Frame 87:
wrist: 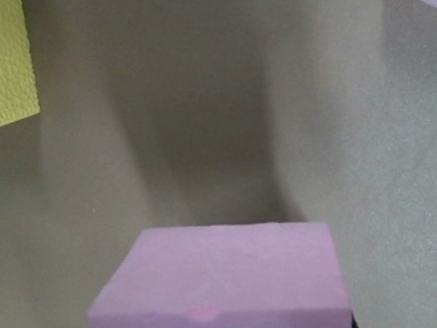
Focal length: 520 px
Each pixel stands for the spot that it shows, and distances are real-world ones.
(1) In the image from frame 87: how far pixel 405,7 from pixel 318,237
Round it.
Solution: 12 cm
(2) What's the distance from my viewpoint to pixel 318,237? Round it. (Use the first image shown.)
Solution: 17 cm
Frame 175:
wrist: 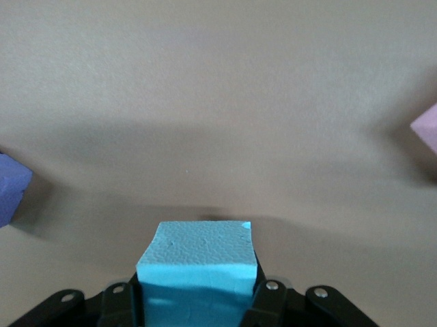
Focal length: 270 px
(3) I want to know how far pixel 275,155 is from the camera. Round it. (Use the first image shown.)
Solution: 25 cm
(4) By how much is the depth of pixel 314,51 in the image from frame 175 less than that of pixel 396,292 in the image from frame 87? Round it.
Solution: 8 cm
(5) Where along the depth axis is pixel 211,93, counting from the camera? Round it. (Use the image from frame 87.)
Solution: 25 cm
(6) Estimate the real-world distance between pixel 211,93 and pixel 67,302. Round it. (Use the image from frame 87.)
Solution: 15 cm
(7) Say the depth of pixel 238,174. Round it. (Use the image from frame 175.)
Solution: 21 cm
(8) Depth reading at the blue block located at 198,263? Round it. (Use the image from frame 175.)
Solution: 12 cm
